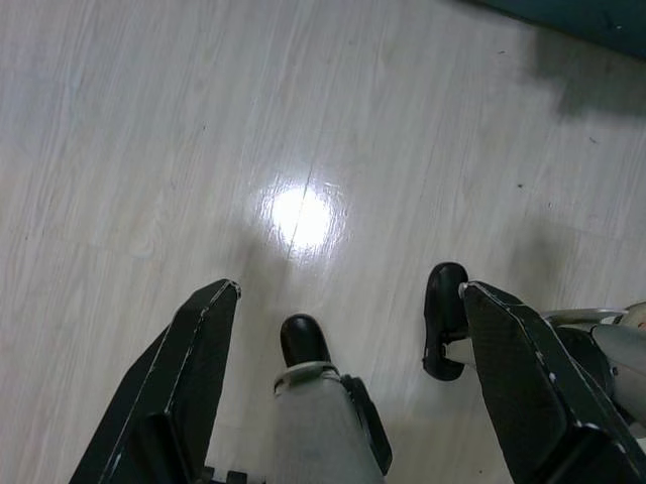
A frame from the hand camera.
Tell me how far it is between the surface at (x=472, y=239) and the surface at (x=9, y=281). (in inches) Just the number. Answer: 27.7
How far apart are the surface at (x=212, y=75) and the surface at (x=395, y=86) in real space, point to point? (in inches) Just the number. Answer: 11.1
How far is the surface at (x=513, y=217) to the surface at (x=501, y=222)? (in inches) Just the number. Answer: 0.9
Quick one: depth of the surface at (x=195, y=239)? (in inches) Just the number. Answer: 24.5
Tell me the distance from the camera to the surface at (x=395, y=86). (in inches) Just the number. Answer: 25.5
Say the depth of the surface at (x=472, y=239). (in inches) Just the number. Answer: 26.0
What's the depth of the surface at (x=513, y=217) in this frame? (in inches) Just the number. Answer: 26.2
